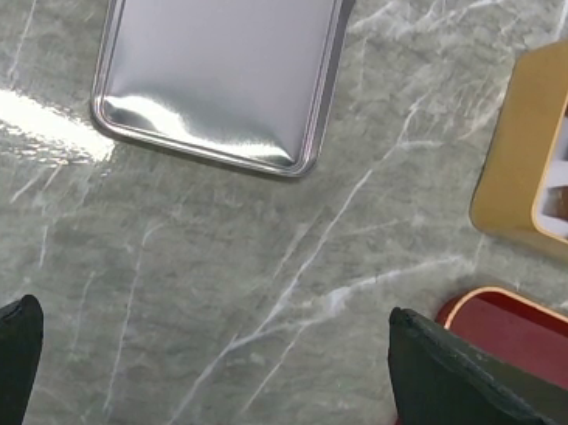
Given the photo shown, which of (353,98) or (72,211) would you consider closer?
(72,211)

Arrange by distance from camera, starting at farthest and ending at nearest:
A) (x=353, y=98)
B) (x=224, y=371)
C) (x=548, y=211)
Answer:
(x=548, y=211) > (x=353, y=98) > (x=224, y=371)

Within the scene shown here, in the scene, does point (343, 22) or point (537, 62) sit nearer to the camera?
point (343, 22)

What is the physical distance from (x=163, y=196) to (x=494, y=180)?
190 millimetres

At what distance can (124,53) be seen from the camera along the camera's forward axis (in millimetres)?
297

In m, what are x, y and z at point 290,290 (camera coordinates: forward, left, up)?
(0.331, -0.004, -0.043)

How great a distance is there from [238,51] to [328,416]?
0.205m

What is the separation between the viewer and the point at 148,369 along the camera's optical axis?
304 mm

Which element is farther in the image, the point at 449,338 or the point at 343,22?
the point at 343,22

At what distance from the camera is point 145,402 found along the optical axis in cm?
30.4

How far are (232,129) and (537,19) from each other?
0.206 metres

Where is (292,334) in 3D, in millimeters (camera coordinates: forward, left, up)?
(332, -4, -67)

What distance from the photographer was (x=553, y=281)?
1.290ft

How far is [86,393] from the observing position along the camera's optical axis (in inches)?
11.55

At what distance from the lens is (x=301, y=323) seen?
1.094ft

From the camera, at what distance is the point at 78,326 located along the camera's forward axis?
29.2cm

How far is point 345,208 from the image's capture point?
1.121 feet

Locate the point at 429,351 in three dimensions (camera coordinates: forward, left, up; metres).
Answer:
(0.118, -0.028, -0.027)

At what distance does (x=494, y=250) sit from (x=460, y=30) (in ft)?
0.432

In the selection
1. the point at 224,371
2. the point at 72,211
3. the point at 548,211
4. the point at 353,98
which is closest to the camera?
the point at 72,211

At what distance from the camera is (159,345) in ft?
1.004

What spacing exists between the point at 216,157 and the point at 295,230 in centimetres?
5.9

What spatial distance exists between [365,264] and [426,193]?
5.6cm
